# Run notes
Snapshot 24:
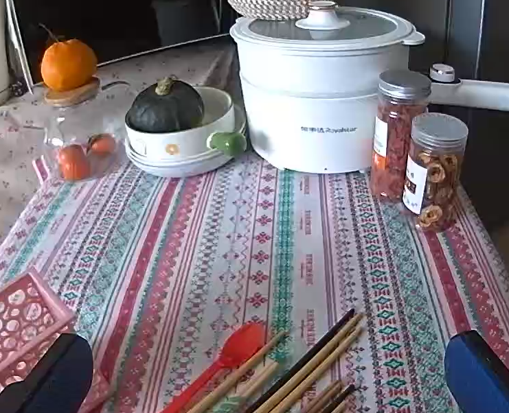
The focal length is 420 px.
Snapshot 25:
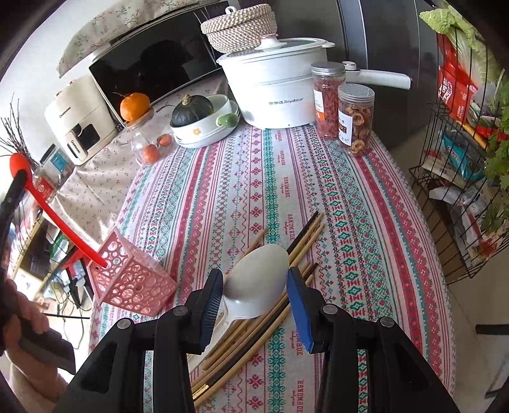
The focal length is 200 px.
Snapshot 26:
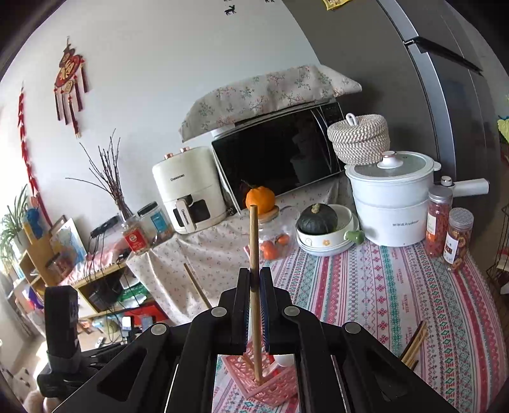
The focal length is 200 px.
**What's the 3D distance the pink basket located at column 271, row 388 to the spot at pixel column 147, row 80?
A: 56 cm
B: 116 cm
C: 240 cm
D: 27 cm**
B

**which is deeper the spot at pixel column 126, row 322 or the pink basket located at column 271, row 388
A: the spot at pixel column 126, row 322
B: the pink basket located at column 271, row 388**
A

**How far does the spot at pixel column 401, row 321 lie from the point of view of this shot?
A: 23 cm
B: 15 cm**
A

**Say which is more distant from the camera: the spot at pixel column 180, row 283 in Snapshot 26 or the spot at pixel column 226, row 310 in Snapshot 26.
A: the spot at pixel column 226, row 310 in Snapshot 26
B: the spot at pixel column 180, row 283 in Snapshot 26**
B

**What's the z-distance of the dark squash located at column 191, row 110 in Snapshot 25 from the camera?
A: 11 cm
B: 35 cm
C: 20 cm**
B

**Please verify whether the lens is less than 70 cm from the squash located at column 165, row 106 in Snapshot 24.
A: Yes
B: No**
A

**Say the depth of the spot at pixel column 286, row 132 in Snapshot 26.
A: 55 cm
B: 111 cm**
A

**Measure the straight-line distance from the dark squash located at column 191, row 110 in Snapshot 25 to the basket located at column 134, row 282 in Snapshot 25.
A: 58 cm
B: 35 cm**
B

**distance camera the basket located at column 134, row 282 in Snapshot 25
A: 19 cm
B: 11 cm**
A

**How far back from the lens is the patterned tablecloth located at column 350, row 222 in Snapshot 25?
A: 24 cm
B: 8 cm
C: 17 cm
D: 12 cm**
A

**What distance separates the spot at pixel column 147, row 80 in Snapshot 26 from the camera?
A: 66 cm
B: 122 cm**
A

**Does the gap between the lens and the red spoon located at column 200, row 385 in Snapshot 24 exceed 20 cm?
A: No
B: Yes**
B

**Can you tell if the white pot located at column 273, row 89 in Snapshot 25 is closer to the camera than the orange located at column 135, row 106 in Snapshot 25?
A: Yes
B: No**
A

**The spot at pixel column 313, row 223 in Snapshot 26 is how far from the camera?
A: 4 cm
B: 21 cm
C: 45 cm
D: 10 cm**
C

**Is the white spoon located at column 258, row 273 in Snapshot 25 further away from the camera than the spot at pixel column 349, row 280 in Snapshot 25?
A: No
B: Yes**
A

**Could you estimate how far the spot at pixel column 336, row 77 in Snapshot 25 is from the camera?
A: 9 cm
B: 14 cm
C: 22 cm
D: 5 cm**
C

